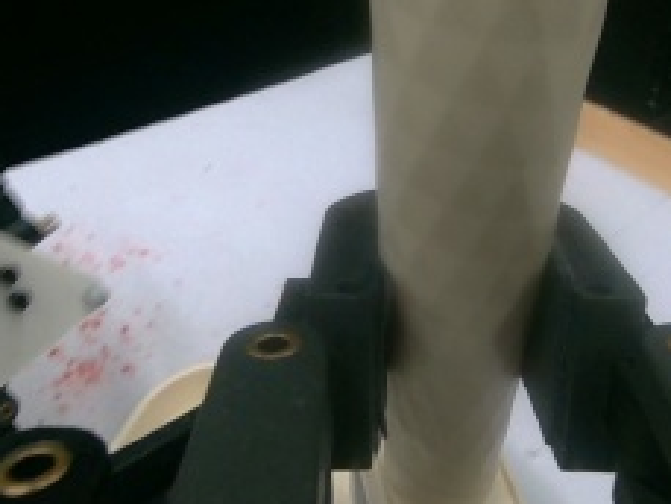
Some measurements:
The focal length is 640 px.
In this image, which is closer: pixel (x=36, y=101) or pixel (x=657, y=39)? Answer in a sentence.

That would be pixel (x=36, y=101).

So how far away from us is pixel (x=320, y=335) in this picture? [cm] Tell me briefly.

7.4 centimeters.

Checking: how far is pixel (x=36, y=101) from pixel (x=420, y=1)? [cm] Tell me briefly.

Just about 79.5 centimeters.

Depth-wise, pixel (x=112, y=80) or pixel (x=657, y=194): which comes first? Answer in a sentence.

Pixel (x=657, y=194) is closer.

